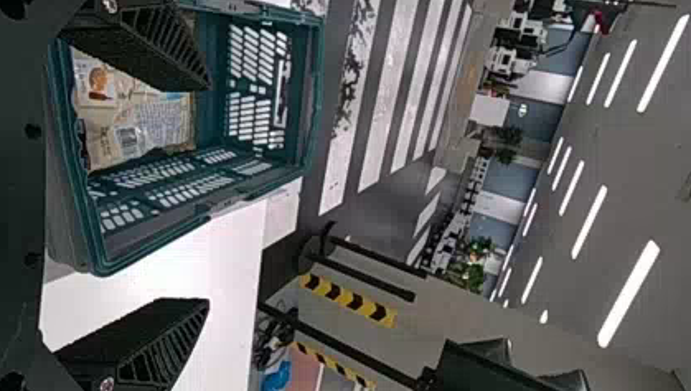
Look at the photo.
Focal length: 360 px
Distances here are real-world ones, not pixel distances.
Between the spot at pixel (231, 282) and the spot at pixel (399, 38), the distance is 2.98 m.
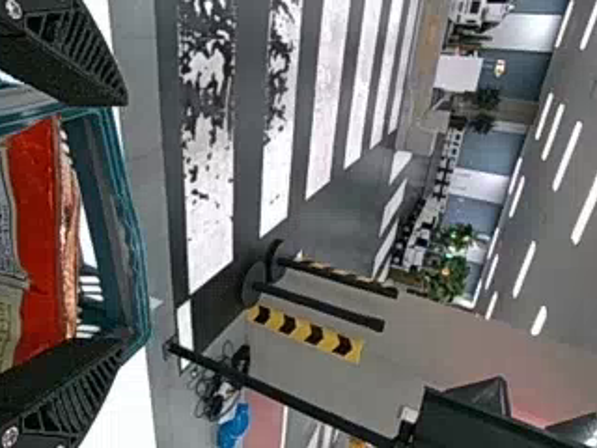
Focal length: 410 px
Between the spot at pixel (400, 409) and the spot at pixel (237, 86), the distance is 2.11 m.
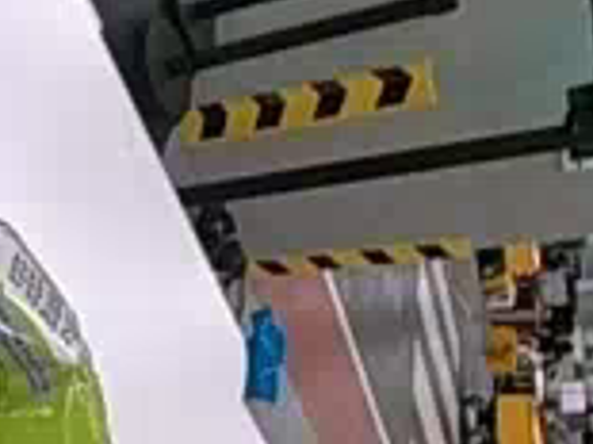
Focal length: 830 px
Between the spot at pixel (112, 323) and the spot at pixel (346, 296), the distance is 4.10 m.
